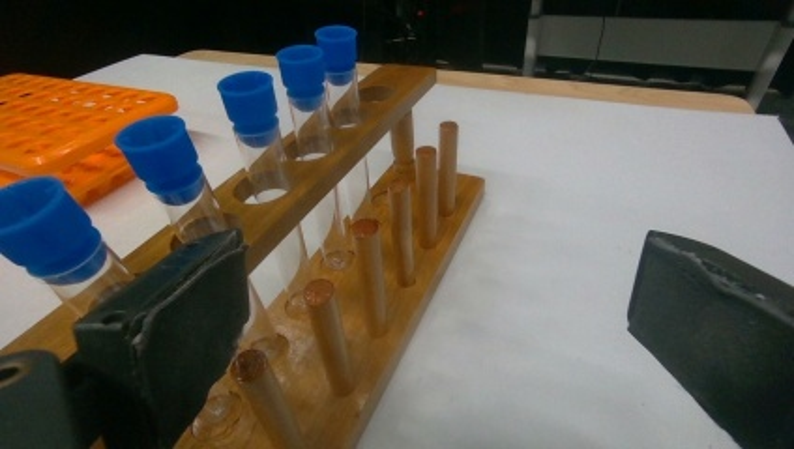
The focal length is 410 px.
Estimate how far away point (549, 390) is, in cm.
16.9
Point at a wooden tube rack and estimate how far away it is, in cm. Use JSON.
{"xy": [332, 416], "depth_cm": 15.4}
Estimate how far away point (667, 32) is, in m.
1.39
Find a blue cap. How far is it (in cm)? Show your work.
Position in the image: (156, 144)
Endpoints: (144, 120), (185, 202)
Apparent size = √((185 - 144)² + (202 - 120)²) = 92 px
Real size ≈ 2.3 cm
Depth = focal length · real size / apparent size = 410 · 2.3 / 92 = 10.2 cm
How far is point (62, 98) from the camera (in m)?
0.36
